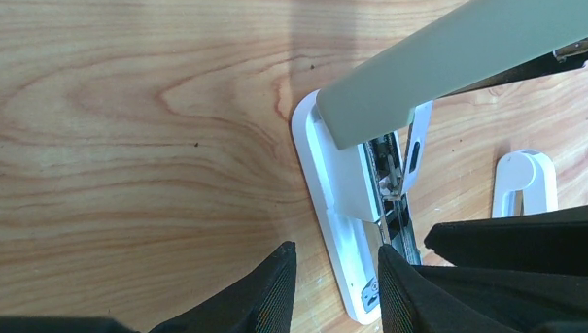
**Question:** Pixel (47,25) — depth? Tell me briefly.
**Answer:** The camera is separated from pixel (47,25) by 101 millimetres.

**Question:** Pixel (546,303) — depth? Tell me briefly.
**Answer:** The camera is separated from pixel (546,303) by 107 millimetres.

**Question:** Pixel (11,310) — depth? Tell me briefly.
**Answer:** The camera is separated from pixel (11,310) by 102 millimetres.

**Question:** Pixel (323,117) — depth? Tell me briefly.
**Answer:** The camera is separated from pixel (323,117) by 138 millimetres.

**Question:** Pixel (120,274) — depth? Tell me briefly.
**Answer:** The camera is separated from pixel (120,274) by 117 millimetres.

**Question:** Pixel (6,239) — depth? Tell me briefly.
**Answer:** The camera is separated from pixel (6,239) by 100 millimetres.

